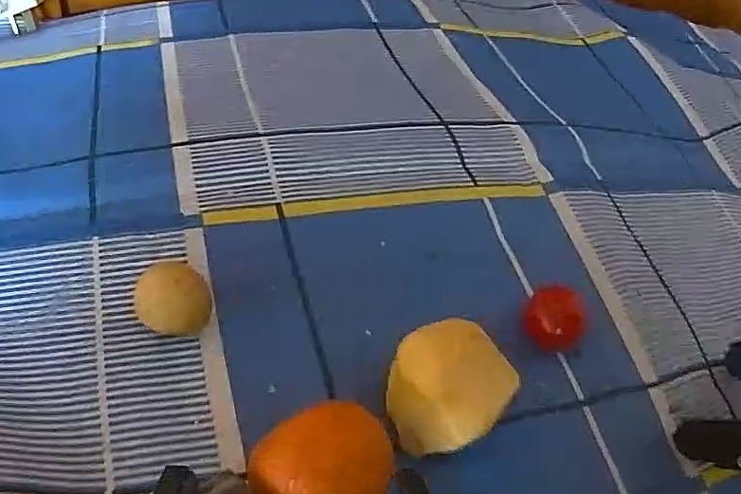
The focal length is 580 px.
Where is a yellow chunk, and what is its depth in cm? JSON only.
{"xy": [450, 383], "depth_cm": 17.5}
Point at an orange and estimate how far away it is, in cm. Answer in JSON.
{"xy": [321, 470], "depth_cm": 14.9}
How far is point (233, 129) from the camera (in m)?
0.271
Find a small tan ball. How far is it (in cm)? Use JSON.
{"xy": [172, 296], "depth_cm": 19.6}
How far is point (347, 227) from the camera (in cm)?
24.2
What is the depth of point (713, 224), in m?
0.268
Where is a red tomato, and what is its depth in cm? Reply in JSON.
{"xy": [555, 319], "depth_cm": 20.3}
